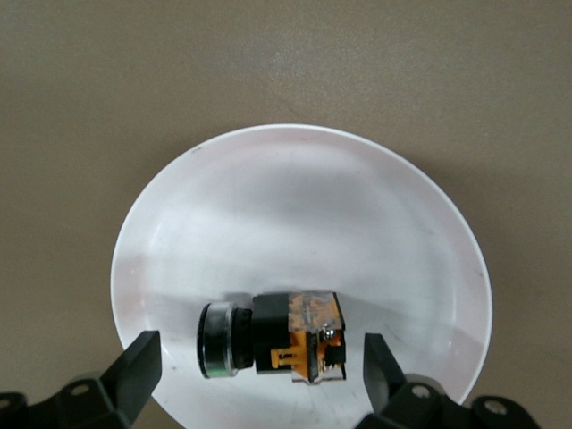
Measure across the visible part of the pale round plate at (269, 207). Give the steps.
True span ≈ 17.7 cm
Edge pixels: (112, 276), (487, 276)
Span in the image = 487 - 112 = 375 px
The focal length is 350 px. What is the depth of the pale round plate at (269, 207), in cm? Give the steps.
Depth = focal length * true span / span in the image = 350 * 17.7 / 375 = 16.5 cm
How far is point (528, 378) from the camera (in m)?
0.177
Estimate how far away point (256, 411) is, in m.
0.202
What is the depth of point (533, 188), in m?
0.155
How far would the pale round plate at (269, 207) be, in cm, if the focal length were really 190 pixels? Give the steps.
Depth = focal length * true span / span in the image = 190 * 17.7 / 375 = 9.0 cm
